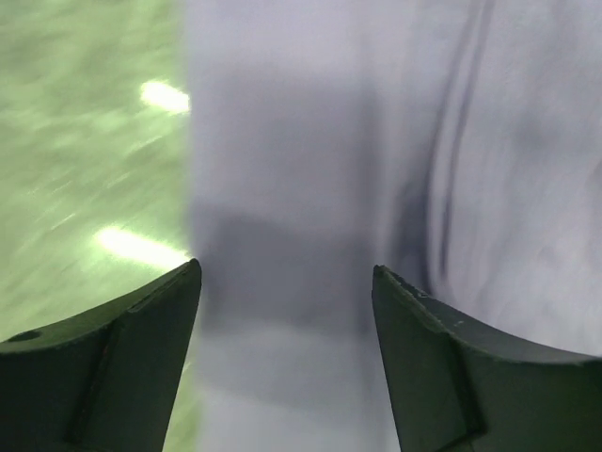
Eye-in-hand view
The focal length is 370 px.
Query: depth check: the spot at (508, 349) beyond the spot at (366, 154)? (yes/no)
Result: No
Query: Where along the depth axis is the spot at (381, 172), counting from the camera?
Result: About 16.8 centimeters
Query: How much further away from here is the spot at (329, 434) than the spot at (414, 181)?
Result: About 3.0 centimeters
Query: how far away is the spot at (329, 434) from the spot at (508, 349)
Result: About 16.2 centimeters
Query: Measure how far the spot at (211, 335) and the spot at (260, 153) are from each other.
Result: About 9.3 centimeters
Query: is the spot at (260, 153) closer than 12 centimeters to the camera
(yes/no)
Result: No
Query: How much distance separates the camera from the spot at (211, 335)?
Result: About 18.3 centimeters
